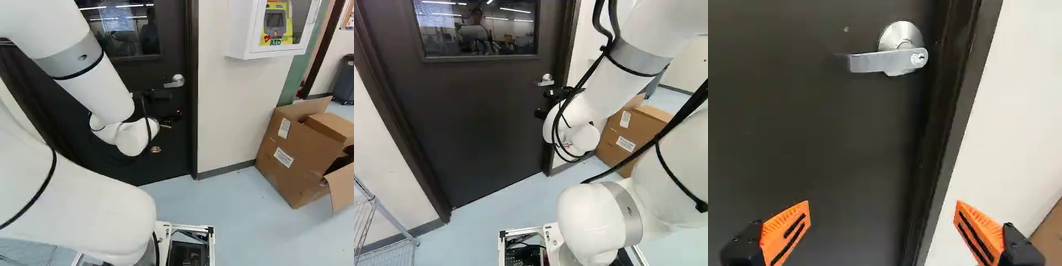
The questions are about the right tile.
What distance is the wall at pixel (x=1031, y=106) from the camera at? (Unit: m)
Depth: 0.437 metres.
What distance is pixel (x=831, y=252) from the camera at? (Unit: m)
Depth: 0.488 metres.
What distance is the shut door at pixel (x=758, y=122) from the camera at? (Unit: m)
Depth: 0.310 metres.
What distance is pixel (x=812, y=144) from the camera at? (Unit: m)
Depth: 0.358 metres.
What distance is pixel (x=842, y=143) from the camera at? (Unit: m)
Depth: 0.383 metres.
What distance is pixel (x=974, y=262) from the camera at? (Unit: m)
Depth: 0.784 metres.
